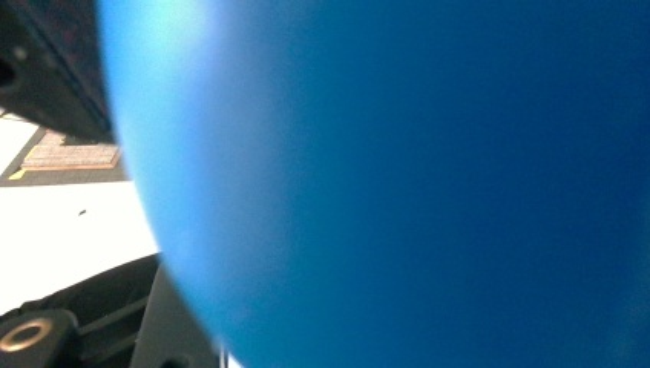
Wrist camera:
**Question:** Which sits further from the lens, the point at [85, 183] or the point at [23, 262]? Answer in JSON.
**Answer:** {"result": "point at [85, 183]"}

**Question:** Does the point at [117, 221] appear closer to the camera than the point at [97, 167] in this picture? Answer in JSON.
**Answer:** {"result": true}

**Question:** How far is the point at [42, 169] from me, looking through this camera in centimetres? Answer in JSON.
**Answer:** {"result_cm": 146}

